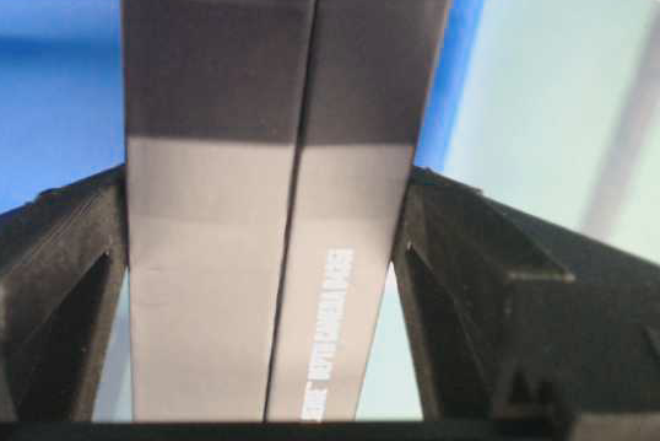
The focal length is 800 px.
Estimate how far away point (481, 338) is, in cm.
10.4
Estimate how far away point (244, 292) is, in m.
0.152
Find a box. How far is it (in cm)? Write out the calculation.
Location: (280, 96)
Edges: (125, 136), (417, 136)
Span in the image = 417 - 125 = 292 px
Actual span ≈ 4.7 cm
Distance = focal length × actual span / span in the image = 800 × 4.7 / 292 = 12.9 cm
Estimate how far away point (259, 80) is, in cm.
12.2
